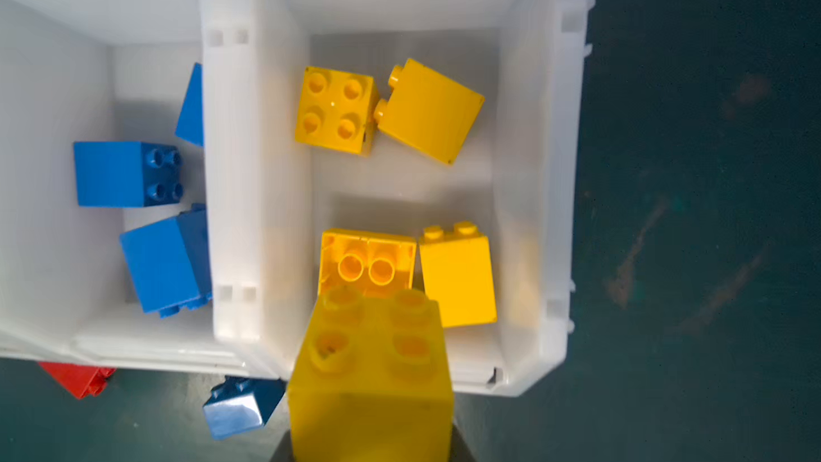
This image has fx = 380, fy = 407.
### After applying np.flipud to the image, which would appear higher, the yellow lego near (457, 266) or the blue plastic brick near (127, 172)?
The yellow lego

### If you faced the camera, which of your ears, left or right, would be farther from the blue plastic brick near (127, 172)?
Left

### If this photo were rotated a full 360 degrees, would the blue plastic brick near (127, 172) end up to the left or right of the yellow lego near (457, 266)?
Left

